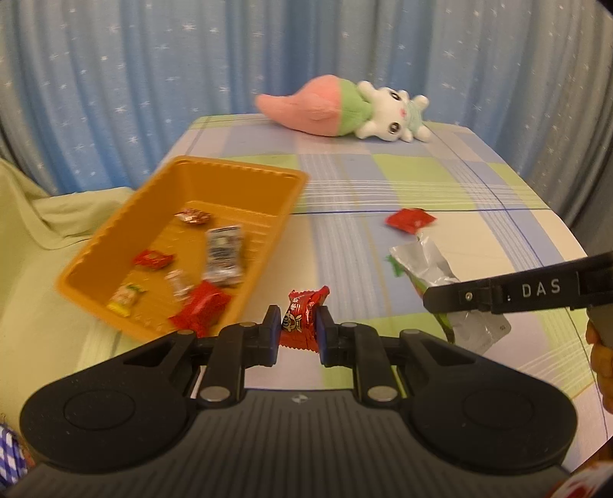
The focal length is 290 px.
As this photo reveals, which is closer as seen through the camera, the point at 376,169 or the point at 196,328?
the point at 196,328

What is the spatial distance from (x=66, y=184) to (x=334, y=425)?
1266mm

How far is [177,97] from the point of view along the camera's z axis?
709 mm

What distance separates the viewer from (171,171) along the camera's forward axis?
0.386 metres

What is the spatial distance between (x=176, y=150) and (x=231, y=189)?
0.262 meters

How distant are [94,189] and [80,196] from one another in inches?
6.08

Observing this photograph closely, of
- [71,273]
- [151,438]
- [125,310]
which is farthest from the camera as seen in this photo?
[125,310]

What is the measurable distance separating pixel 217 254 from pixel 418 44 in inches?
31.73

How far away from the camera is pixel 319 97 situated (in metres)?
0.507

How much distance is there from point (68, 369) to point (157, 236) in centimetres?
52.8

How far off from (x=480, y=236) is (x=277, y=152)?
1.312 feet

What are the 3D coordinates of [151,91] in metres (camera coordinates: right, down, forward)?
(-0.441, -0.452, 0.685)

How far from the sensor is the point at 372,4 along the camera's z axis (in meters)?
0.514

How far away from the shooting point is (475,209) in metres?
0.426

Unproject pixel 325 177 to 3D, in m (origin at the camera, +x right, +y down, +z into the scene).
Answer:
(0.045, -0.110, 0.475)

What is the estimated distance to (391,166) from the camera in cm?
51.0

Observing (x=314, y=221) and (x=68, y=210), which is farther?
(x=68, y=210)

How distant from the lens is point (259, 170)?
1.236 feet

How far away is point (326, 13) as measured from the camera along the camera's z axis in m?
0.584

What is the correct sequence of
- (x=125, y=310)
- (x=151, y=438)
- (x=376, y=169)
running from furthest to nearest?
(x=376, y=169) > (x=125, y=310) > (x=151, y=438)

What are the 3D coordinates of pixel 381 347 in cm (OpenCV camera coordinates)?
(2.6, 3.3, 8.3)

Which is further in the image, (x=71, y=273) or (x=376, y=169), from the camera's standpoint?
(x=376, y=169)

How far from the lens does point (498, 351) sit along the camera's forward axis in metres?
0.248
